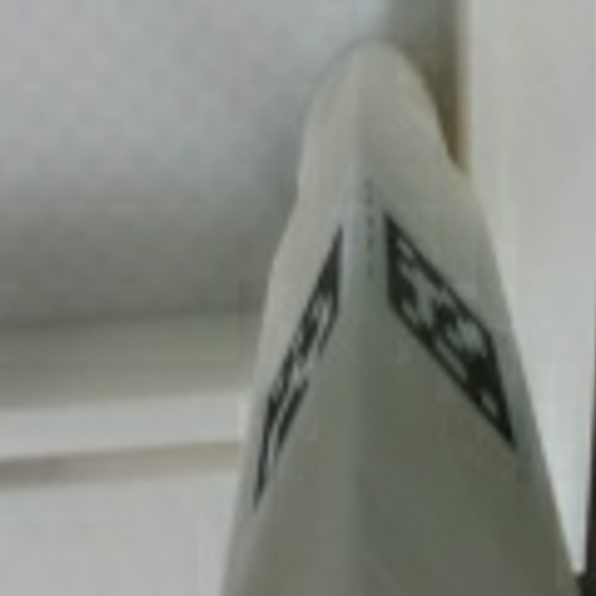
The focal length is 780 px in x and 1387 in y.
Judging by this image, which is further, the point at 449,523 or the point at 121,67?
the point at 121,67

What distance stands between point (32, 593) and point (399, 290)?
0.118 meters

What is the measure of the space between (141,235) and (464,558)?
0.427 feet

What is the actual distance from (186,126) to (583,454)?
0.098m

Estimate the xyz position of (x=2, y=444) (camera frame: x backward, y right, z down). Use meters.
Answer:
(-0.175, -0.063, 0.018)

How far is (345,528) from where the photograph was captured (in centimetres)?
6.4

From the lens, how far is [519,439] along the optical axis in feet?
0.320

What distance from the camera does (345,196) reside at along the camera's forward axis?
10.4 cm

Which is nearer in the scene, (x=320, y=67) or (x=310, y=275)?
(x=310, y=275)

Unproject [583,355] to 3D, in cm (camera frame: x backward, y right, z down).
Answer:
(-16.1, 6.0, 0.7)

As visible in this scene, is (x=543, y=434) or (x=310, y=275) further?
(x=543, y=434)

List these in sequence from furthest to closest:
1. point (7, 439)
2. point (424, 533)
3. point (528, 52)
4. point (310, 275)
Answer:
point (7, 439), point (528, 52), point (310, 275), point (424, 533)

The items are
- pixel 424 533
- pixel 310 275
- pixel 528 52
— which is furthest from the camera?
pixel 528 52

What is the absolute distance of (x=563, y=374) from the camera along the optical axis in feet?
0.533

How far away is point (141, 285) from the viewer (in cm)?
19.1

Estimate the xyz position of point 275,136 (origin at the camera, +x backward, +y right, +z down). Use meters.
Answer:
(-0.181, -0.005, -0.021)

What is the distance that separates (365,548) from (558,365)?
11.2 cm

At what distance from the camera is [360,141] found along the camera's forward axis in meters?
0.106

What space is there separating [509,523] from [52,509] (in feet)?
0.405

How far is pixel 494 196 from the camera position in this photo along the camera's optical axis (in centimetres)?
15.5

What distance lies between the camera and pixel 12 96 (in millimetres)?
183

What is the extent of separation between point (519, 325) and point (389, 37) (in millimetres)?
46

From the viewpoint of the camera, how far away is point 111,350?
0.604 feet
